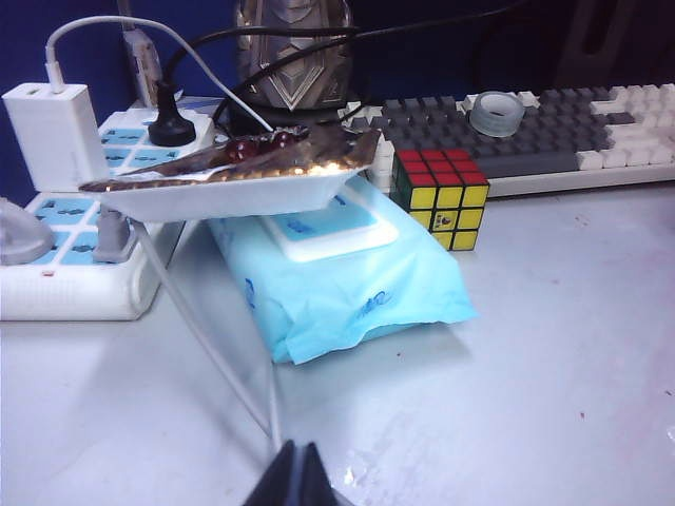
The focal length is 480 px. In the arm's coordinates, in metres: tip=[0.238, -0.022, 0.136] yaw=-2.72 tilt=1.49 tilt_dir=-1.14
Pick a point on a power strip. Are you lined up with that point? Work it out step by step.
Power strip: at (63, 211)
Going straight down, the gripper lands: below the image
Gap right in the image ~ -0.185 m
Gap up in the image ~ 0.227 m
Image right, in the arm's axes = (cos(yaw), sin(yaw)) = (cos(-2.72), sin(-2.72)) = (-0.912, -0.409)
Image up, in the arm's axes = (-sin(yaw), cos(yaw)) = (0.409, -0.912)
Move = gap right * image right + gap up * image up = -0.185 * (-0.912, -0.409) + 0.227 * (0.409, -0.912) = (0.262, -0.131) m
Goal = tip + move = (0.238, -0.022) + (0.262, -0.131) = (0.500, -0.153) m
Distance to move = sqrt(0.262**2 + (-0.131)**2) = 0.293 m
Lined up (within 0.02 m)? 0.293 >= 0.02, so no
